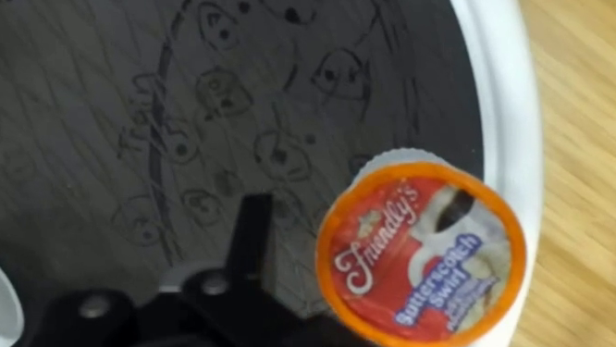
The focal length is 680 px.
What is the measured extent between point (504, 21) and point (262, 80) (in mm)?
71

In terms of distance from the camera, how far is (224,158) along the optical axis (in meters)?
0.206

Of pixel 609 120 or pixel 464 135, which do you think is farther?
pixel 609 120

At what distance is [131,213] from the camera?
21.1 centimetres

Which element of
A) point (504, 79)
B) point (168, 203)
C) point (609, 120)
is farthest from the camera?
point (609, 120)

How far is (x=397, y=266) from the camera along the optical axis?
0.536 feet

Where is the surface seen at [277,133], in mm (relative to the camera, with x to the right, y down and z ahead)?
(-9, -12, 203)

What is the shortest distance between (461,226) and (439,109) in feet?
0.164

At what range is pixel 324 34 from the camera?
7.65 inches

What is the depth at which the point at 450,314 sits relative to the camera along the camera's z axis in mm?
165

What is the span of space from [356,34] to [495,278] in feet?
0.258

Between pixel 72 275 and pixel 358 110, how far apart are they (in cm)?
10.3

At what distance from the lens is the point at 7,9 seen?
0.193 m

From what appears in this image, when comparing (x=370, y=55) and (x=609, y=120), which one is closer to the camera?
(x=370, y=55)

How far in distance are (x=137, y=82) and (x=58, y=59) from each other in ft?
0.075

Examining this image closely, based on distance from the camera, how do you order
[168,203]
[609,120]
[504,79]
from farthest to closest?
1. [609,120]
2. [168,203]
3. [504,79]

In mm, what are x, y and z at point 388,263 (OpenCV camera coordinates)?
(19, 21, 163)

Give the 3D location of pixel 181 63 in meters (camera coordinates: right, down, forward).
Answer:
(-0.037, -0.032, 0.198)

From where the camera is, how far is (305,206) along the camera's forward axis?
20.9cm

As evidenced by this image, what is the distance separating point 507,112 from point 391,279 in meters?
0.063

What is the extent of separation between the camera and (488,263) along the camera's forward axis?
0.162m

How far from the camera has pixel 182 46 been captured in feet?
0.643

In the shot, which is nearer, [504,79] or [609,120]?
[504,79]
